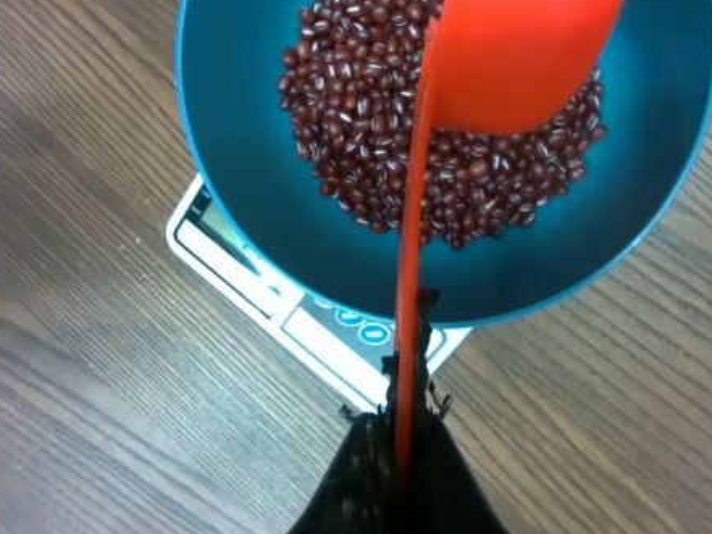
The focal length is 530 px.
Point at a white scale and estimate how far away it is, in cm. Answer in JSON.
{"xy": [341, 342], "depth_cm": 26.2}
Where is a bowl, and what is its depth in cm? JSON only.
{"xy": [512, 275], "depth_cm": 19.1}
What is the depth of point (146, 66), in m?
0.278
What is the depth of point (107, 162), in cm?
28.6
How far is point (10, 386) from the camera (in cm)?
30.9
